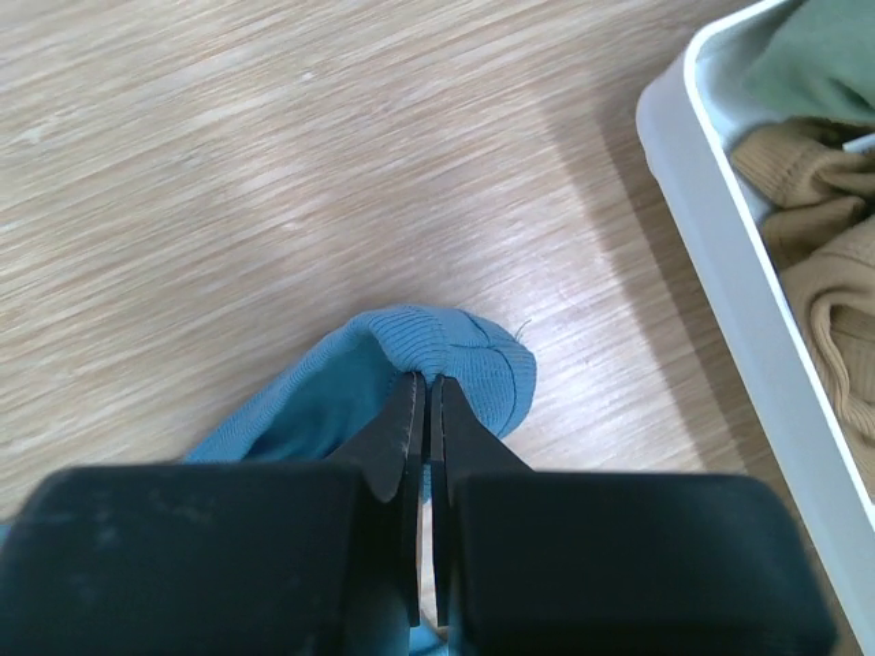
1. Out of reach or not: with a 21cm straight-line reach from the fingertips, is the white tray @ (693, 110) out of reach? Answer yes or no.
No
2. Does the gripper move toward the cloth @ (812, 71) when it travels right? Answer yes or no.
Yes
